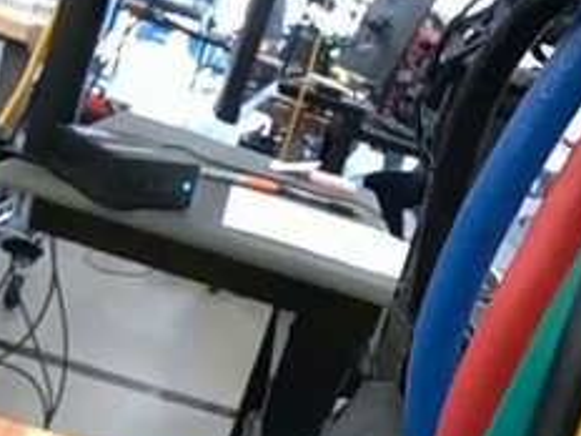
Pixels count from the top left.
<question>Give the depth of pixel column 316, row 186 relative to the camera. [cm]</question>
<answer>About 123.6 centimeters</answer>
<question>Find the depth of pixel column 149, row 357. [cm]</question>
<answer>About 278.7 centimeters</answer>
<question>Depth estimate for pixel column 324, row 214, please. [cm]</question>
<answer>About 108.3 centimeters</answer>
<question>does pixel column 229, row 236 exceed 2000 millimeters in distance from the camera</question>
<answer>Nope</answer>
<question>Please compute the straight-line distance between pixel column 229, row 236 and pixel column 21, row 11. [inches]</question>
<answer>About 56.6 inches</answer>
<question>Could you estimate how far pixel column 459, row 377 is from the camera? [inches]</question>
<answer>About 2.8 inches</answer>
